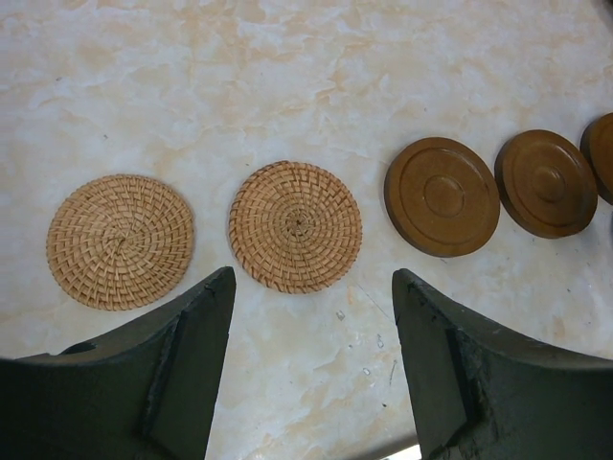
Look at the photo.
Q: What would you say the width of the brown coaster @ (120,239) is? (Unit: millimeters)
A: 97 millimeters
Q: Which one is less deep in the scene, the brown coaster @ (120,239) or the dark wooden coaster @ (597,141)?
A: the brown coaster
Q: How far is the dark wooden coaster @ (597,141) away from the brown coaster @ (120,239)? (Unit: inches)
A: 18.1 inches
